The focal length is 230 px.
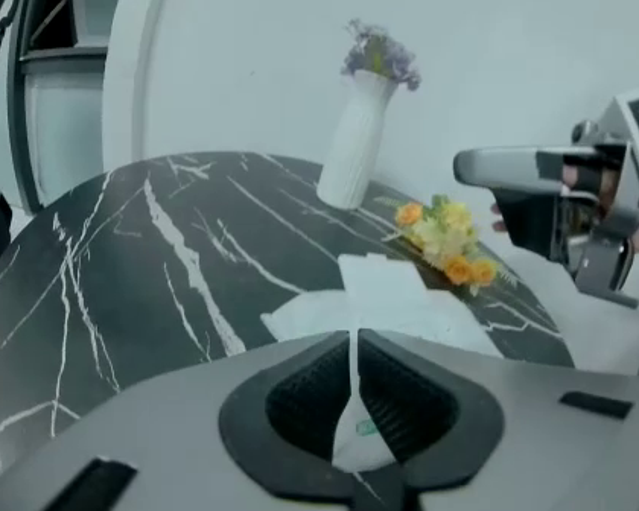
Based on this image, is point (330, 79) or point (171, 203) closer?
point (171, 203)

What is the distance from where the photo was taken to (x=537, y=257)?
0.345 m

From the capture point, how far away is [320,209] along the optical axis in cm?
40.1

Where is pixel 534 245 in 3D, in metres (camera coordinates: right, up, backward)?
(0.188, 0.003, -0.151)

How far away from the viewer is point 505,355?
216mm

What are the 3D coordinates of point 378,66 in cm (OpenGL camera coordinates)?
(8.2, 28.9, -27.2)

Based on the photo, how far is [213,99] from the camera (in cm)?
50.4

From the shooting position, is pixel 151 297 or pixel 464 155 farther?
pixel 151 297

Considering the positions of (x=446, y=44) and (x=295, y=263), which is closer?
(x=295, y=263)

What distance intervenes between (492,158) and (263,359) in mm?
188

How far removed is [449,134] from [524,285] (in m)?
0.520

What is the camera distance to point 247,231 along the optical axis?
29.7cm

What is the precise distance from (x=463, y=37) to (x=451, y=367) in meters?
0.831

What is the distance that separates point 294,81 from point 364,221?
424 millimetres

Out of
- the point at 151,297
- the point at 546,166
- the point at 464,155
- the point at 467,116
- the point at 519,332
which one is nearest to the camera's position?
the point at 546,166

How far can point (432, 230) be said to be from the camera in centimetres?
32.2

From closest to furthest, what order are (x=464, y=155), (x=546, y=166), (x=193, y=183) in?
(x=546, y=166) < (x=464, y=155) < (x=193, y=183)

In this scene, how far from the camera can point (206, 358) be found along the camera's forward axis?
163 mm

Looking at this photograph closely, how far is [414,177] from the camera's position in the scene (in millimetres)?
688

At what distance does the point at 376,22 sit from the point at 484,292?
68.1cm

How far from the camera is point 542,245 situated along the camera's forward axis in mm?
145

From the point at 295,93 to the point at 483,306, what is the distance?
0.631 meters

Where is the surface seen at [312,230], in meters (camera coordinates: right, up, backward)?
(-0.011, 0.037, -0.340)
